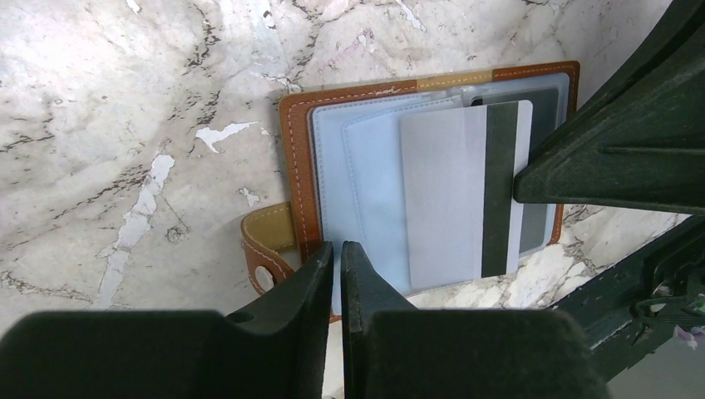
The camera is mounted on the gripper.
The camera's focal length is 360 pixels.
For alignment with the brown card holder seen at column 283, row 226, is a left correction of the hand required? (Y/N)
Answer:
Y
